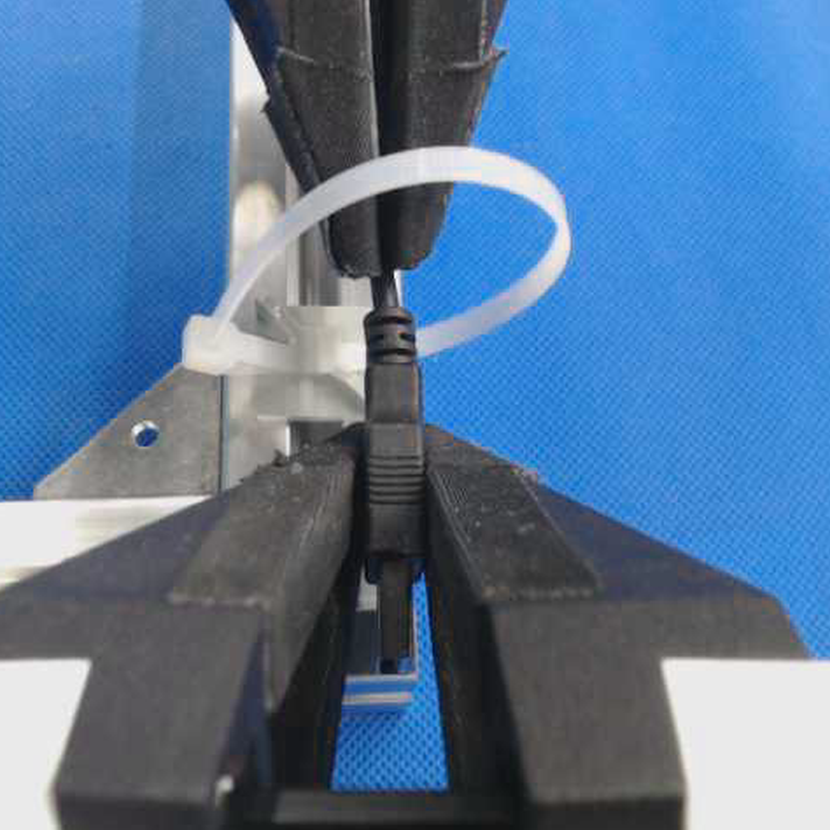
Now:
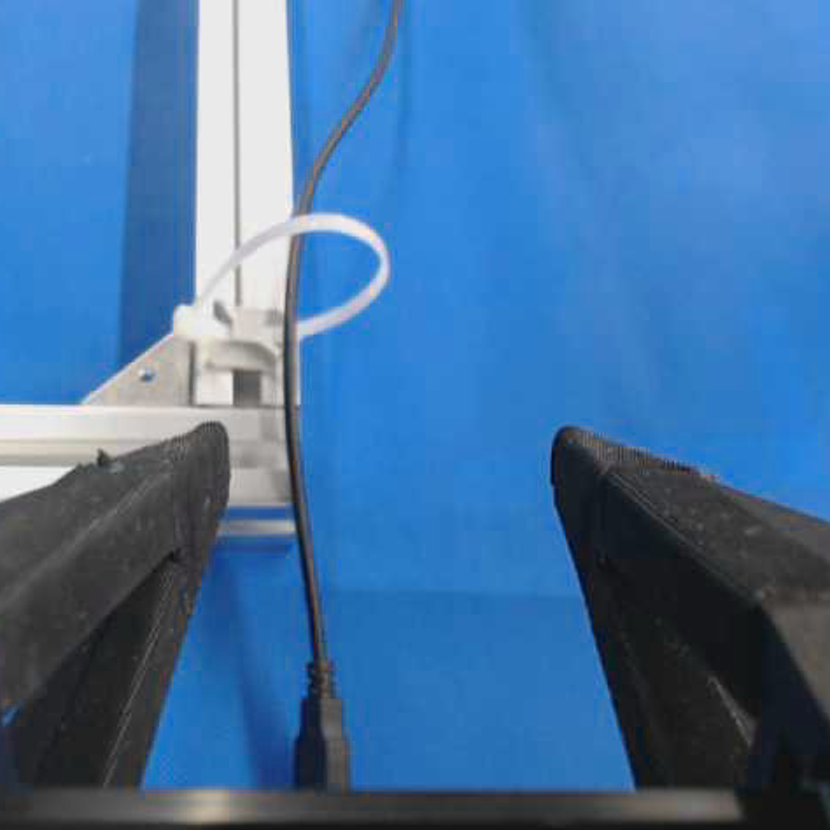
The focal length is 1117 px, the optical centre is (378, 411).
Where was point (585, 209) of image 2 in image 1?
out of view
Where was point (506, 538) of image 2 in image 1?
hidden
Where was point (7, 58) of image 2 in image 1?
out of view
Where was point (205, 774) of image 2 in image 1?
out of view
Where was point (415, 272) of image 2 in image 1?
[592, 220]
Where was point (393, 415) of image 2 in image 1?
[564, 469]
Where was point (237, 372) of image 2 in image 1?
[298, 423]
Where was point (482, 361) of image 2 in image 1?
[708, 368]
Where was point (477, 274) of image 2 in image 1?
[691, 219]
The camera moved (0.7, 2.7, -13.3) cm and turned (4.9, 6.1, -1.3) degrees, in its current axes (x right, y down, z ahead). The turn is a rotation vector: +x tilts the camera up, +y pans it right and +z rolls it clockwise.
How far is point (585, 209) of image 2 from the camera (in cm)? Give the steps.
Same point in image 1: out of view, so can't triangulate
Estimated depth: about 39.4 cm
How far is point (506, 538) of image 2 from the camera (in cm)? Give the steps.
Same point in image 1: hidden, so can't triangulate
Estimated depth: about 32.4 cm
